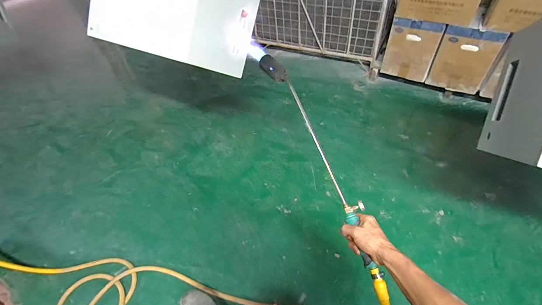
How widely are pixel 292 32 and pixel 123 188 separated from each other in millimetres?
1600

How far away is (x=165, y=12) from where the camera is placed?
0.926m

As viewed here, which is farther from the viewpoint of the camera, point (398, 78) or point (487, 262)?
point (398, 78)

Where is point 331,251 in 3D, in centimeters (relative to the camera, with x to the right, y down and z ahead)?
(26.6, 43.0, 117.5)

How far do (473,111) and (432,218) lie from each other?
0.855m

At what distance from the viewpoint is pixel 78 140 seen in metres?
1.748

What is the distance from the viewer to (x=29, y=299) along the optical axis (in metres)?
1.122

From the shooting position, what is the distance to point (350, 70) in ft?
6.838

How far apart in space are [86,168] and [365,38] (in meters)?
2.003

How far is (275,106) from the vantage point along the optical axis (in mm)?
1867

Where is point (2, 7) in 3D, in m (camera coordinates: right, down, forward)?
(-1.430, -0.774, 1.434)

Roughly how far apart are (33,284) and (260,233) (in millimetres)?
989

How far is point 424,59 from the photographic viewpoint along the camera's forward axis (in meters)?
1.636

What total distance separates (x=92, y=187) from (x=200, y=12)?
48.60 inches

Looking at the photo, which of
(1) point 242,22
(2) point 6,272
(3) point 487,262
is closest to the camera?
(1) point 242,22

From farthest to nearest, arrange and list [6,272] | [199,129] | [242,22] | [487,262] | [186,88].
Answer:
[186,88] > [199,129] > [6,272] > [487,262] > [242,22]

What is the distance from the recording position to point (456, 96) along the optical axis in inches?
65.86

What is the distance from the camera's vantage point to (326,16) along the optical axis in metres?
1.872

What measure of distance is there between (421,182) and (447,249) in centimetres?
34.7

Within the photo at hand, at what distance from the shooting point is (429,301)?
436 mm

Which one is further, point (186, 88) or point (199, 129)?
point (186, 88)

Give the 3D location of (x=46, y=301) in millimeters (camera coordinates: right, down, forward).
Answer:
(-927, 615, 1110)
